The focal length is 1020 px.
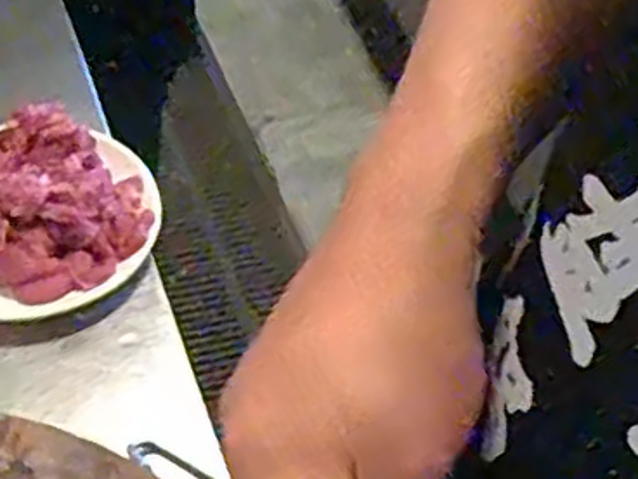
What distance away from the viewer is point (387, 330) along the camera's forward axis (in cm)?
29.9

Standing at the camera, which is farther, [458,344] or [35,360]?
[35,360]

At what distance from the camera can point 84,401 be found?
570mm

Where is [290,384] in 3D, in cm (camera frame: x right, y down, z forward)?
(-0.8, 4.2, 29.7)

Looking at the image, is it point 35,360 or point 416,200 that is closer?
point 416,200

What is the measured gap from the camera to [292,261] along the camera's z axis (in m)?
1.280

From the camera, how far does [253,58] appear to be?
198.6cm

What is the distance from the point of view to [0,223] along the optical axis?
583 mm

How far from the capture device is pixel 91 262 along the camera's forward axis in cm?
60.0

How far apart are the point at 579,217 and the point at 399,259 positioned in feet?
0.185

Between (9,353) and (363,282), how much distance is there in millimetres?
337

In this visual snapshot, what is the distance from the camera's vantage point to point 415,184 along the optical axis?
0.306 metres

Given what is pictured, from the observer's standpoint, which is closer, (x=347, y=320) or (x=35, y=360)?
(x=347, y=320)

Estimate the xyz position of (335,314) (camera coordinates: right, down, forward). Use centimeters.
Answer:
(0.5, 2.2, 29.9)

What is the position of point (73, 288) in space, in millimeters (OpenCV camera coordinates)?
(-144, 29, 590)

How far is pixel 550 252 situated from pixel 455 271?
0.119 ft

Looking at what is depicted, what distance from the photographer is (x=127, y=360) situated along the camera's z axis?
58.4 cm

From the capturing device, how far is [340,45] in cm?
208.4

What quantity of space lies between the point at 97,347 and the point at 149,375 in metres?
0.035

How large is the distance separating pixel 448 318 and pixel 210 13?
172.5cm
